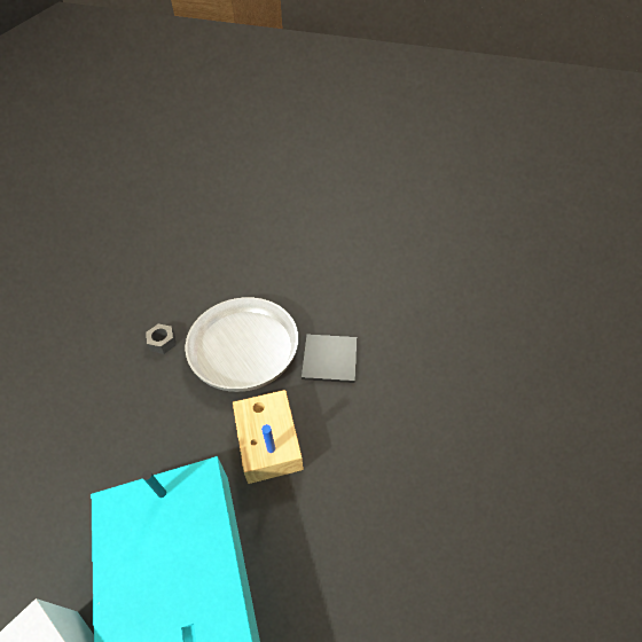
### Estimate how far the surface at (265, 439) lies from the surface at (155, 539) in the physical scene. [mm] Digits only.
101

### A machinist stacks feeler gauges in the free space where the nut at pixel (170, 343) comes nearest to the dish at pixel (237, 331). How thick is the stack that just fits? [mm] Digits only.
16

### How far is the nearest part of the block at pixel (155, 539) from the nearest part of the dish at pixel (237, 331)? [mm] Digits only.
76

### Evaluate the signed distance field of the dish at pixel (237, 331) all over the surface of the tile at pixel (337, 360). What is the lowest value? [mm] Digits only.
10

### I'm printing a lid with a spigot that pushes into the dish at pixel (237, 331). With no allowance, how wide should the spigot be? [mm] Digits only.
107

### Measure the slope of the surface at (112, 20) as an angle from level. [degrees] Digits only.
0

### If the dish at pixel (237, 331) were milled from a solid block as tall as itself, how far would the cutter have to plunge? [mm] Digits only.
14

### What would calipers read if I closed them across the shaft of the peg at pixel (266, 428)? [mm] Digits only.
7

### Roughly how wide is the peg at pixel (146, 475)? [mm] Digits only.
7

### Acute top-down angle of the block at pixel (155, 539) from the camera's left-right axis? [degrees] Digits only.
72

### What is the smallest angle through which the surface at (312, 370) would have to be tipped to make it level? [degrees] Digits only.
0

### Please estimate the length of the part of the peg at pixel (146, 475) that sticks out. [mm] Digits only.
37

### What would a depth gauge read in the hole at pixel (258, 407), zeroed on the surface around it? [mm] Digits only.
12

